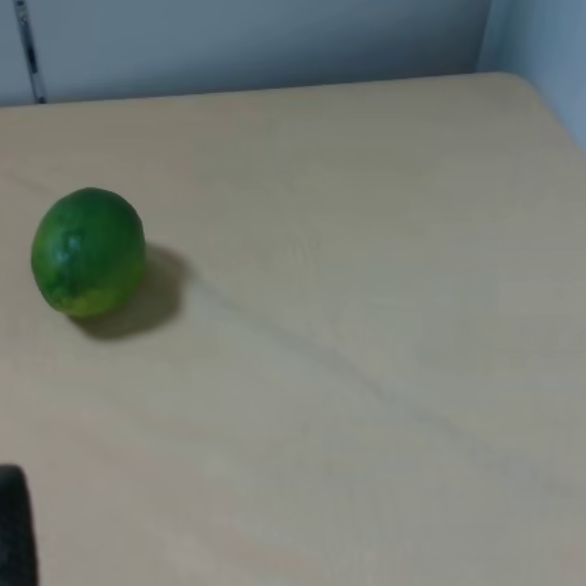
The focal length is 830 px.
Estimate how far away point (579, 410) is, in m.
0.488
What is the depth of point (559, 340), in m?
0.523
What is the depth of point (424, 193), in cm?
61.2
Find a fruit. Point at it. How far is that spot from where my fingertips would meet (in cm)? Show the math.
Where the fingertips would meet: pixel (342, 510), depth ≈ 12.0 cm
Fruit: pixel (90, 243), depth ≈ 46.7 cm
Forward = object depth - fingertip depth = 46.7 - 12.0 = 34.7 cm
Right of the fingertips ≈ -13.4 cm
Down from the fingertips ≈ -6.3 cm
Straight-line distance = √(forward² + right² + down²) = √(34.7² + (-13.4)² + (-6.3)²) = 37.7 cm
